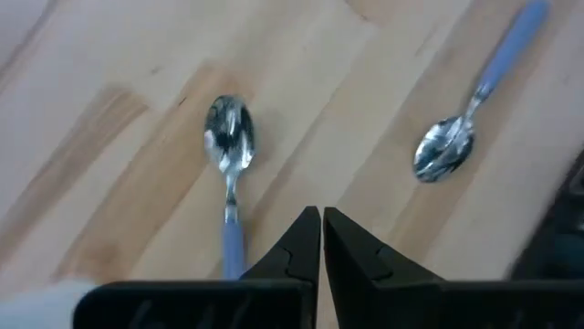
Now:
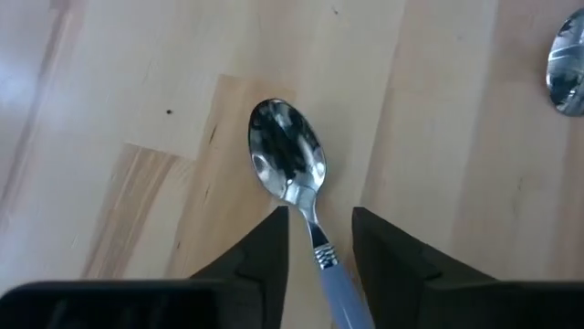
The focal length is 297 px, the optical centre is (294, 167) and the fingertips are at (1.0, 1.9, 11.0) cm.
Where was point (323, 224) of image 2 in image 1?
[237, 193]
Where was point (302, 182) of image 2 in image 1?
[233, 160]
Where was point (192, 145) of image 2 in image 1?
[164, 103]
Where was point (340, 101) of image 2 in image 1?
[284, 111]
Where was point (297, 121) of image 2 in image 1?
[244, 121]
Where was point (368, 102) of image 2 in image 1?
[302, 119]
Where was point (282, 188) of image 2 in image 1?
[218, 159]
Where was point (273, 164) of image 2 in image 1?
[216, 142]
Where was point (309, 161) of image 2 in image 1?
[243, 147]
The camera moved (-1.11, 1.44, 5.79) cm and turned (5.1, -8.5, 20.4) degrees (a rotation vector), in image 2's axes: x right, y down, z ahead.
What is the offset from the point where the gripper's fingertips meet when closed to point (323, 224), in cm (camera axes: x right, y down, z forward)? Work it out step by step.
In image 1: (237, 193)
Lens distortion: small
Without the rotation = (237, 193) rotated by (-5.1, 8.5, -20.4) degrees = (298, 229)
Parallax in x = 298 - 323 = -25 px
Pixels from centre = 298 - 294 = 4 px
Depth = (focal length * move right - pixels from centre * move ahead) / parallax = (297 * (-1.11) - 4 * 5.79) / (-25) = (-329.67 - 23.16) / (-25) = -352.83 / (-25) = 14.1 cm
Right of the camera = (x - centre x) * depth / focal length = (323 - 294) * 14.1 / 297 = 1.4 cm
Down from the camera = (y - centre y) * depth / focal length = (224 - 167) * 14.1 / 297 = 2.7 cm
Offset = (right, down, depth) - fingertips = (1.4, 2.7, 14.1) - (1.0, 1.9, 11.0) = (0.4, 0.8, 3.1) cm
Would the fingertips close on that exact spot? no
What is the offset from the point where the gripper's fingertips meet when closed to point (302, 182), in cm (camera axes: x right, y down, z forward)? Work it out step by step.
In image 1: (233, 160)
Lens distortion: small
Without the rotation = (233, 160) rotated by (-5.1, 8.5, -20.4) degrees = (283, 200)
Parallax in x = 283 - 302 = -19 px
Pixels from centre = 283 - 294 = -11 px
Depth = (focal length * move right - pixels from centre * move ahead) / parallax = (297 * (-1.11) - (-11) * 5.79) / (-19) = (-329.67 - (-63.69)) / (-19) = -265.98 / (-19) = 14.0 cm
Right of the camera = (x - centre x) * depth / focal length = (302 - 294) * 14.0 / 297 = 0.4 cm
Down from the camera = (y - centre y) * depth / focal length = (182 - 167) * 14.0 / 297 = 0.7 cm
Offset = (right, down, depth) - fingertips = (0.4, 0.7, 14.0) - (1.0, 1.9, 11.0) = (-0.6, -1.2, 3.0) cm
Would the fingertips close on that exact spot? no
